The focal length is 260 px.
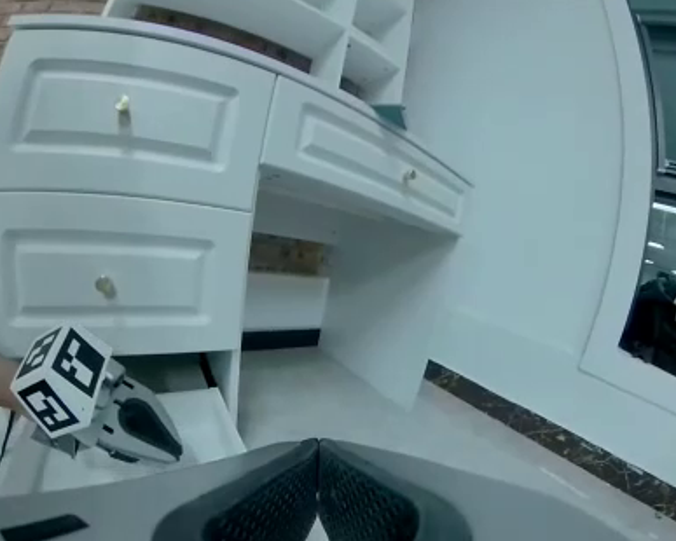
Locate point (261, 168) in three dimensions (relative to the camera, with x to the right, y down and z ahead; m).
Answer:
(-0.115, -0.159, 0.394)

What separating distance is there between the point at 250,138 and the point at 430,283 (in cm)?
64.5

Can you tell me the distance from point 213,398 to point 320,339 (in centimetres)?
85.4

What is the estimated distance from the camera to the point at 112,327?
0.925 ft

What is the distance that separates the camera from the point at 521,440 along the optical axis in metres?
0.691

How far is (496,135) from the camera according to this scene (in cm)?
96.3

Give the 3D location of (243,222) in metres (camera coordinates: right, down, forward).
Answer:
(-0.137, -0.073, 0.379)

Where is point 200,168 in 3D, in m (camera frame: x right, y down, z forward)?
(-0.183, -0.144, 0.331)

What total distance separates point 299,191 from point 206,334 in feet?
1.083

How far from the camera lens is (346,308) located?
1.124 m

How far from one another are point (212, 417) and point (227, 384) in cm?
6.7

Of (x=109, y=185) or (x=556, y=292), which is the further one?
(x=556, y=292)

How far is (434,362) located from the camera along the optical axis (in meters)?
1.068

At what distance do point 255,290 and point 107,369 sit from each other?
0.864m

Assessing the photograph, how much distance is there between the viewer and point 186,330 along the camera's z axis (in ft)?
1.137

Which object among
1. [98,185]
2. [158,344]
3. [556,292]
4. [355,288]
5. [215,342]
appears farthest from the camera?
[355,288]

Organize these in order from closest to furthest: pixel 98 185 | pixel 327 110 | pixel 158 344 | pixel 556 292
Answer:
pixel 98 185, pixel 158 344, pixel 327 110, pixel 556 292

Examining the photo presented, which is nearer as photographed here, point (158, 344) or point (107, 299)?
point (107, 299)

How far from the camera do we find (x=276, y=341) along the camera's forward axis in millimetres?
1148

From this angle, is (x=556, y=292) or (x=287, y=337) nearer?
(x=556, y=292)

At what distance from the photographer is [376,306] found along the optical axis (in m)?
0.986

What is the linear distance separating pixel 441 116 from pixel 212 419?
57.31 inches

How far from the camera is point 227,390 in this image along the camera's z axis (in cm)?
43.7
